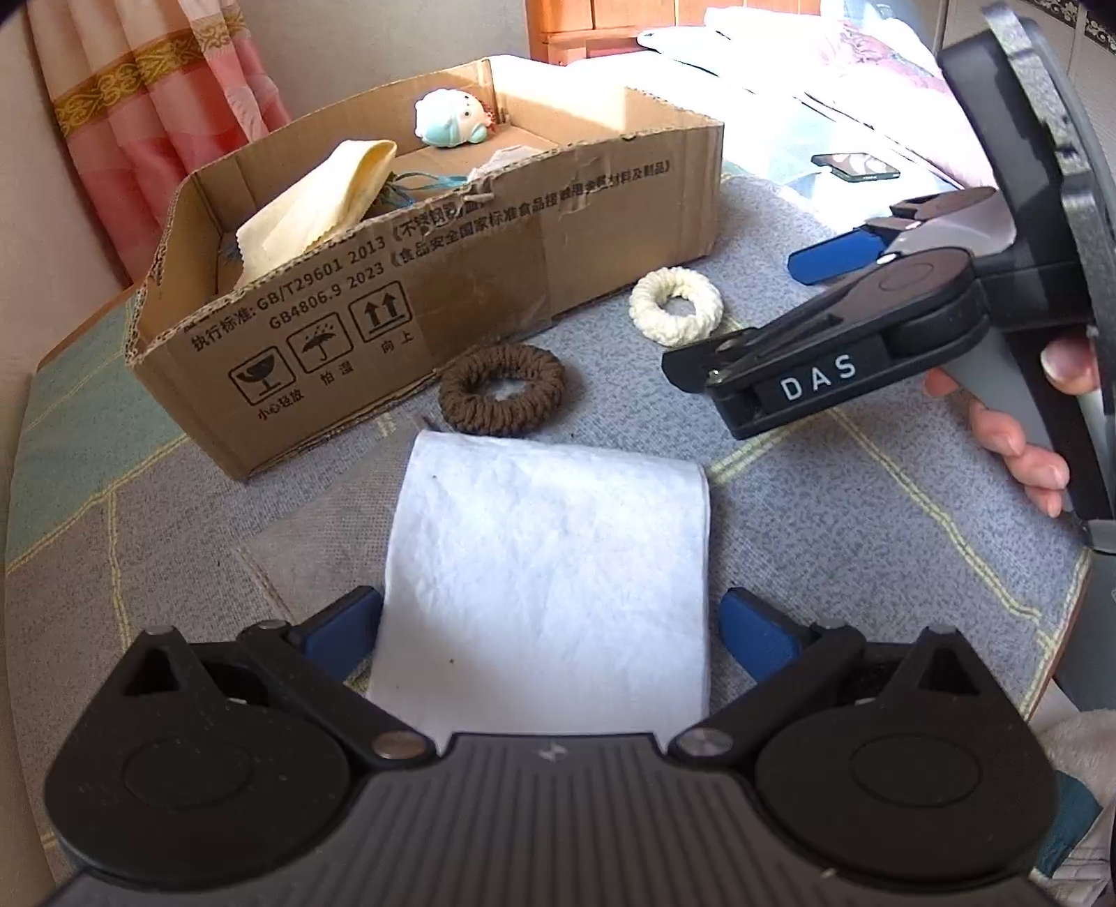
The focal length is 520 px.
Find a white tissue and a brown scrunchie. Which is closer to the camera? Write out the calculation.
White tissue: at (551, 551), depth ≈ 14.8 cm
Brown scrunchie: at (501, 387), depth ≈ 20.3 cm
Compare the depths: 14.8 < 20.3
Closer to the camera: white tissue
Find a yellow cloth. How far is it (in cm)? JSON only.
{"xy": [314, 206], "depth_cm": 22.5}
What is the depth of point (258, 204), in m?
0.300
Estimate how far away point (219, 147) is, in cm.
52.6
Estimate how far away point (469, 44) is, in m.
0.897
